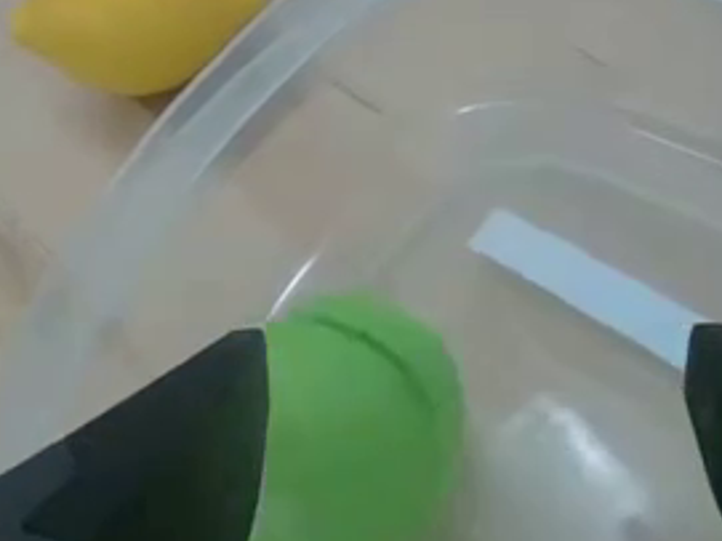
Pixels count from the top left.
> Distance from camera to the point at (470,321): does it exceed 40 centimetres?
no
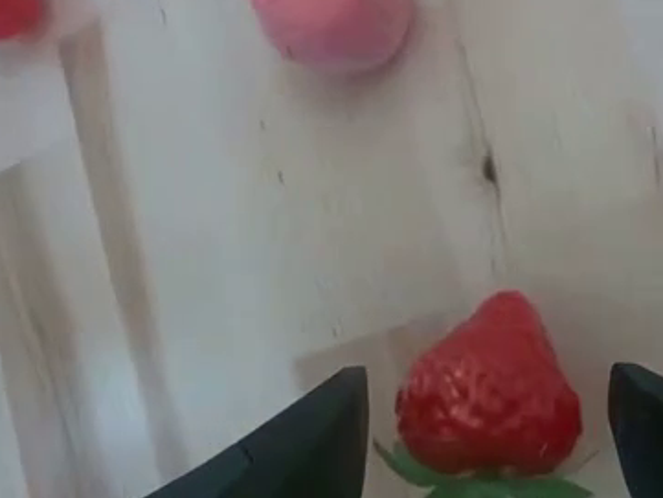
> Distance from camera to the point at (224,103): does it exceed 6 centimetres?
yes
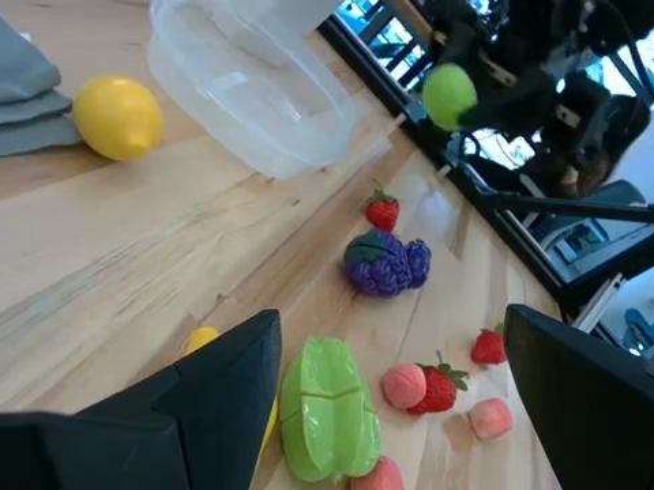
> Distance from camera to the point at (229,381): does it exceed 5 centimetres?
yes
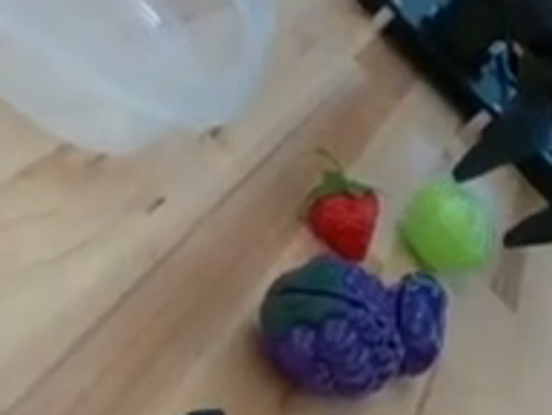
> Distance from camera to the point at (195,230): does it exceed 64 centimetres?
no
